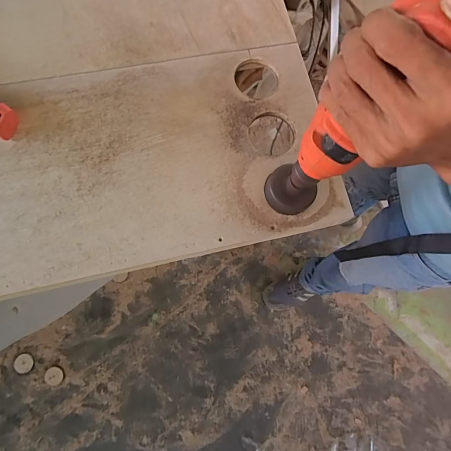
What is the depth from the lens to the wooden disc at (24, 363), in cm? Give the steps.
Opposite edges: (23, 353), (23, 374)
Actual size across the view ~ 6.9 cm
Size in the image = 374 - 353 = 21 px
Focal length ~ 330 px
Distance = focal length * actual size / size in the image = 330 * 6.9 / 21 = 108.4 cm
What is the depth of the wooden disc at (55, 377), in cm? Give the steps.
Opposite edges: (53, 366), (53, 386)
Actual size across the view ~ 6.6 cm
Size in the image = 386 - 366 = 20 px
Distance = focal length * actual size / size in the image = 330 * 6.6 / 20 = 108.9 cm
